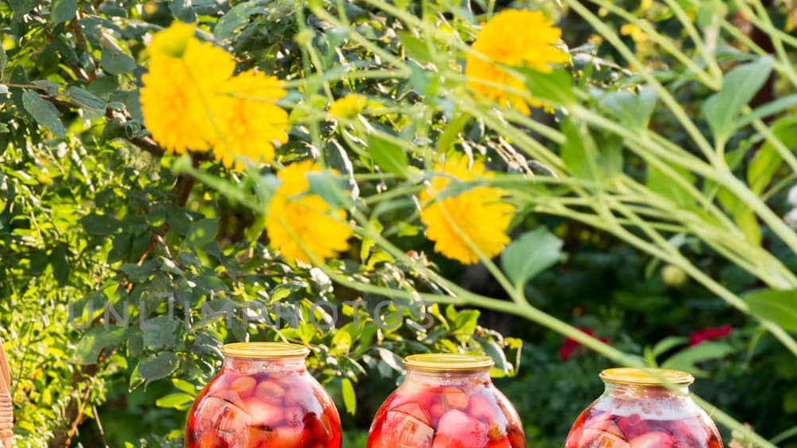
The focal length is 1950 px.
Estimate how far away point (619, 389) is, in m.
1.829
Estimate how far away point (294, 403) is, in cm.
191.2
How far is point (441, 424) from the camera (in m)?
1.843
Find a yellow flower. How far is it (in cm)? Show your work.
Position in the image: (182, 89)
Endpoints: (178, 152), (188, 25)
Apparent size = sqrt((188 - 178)^2 + (152 - 25)^2) = 127 px
Real size ≈ 9.4 cm
Distance = focal length * real size / apparent size = 1950 * 9.4 / 127 = 144.3 cm
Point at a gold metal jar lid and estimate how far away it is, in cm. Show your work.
Position in the image: (647, 377)
Endpoints: (601, 374), (692, 378)
Apparent size = sqrt((692 - 601)^2 + (378 - 374)^2) = 91 px
Real size ≈ 8.5 cm
Distance = focal length * real size / apparent size = 1950 * 8.5 / 91 = 182.1 cm
